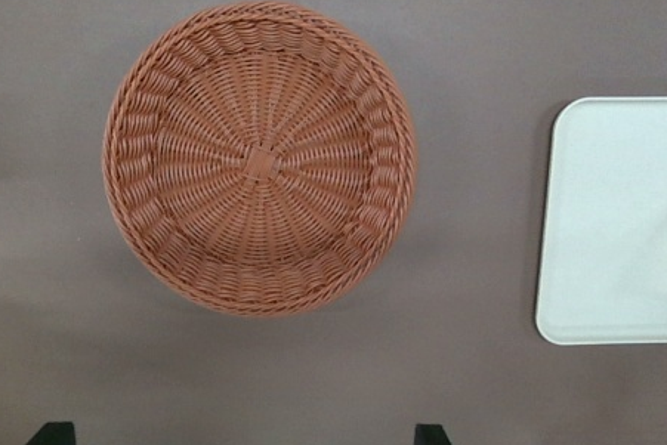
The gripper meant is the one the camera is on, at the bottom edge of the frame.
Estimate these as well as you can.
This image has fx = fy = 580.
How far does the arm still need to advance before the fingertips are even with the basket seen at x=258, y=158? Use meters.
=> Still 0.430 meters.
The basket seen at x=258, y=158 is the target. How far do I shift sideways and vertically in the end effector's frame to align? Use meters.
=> Move 0.020 meters left and 0.072 meters up.
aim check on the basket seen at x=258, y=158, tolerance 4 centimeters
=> no
